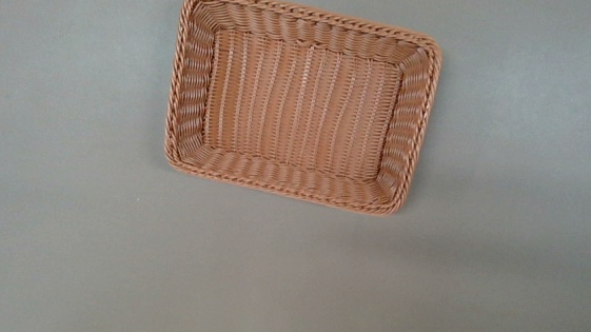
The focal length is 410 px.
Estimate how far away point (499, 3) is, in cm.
56.3
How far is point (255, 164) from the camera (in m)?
0.610
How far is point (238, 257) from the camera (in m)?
0.664
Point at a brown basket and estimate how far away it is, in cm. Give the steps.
Location: (301, 102)
Opposite edges: (173, 73), (424, 130)
Span in the image = sqrt((424 - 173)^2 + (130 - 73)^2) = 257 px
True span: about 34.2 cm
Distance = focal length * true span / span in the image = 410 * 34.2 / 257 = 54.6 cm
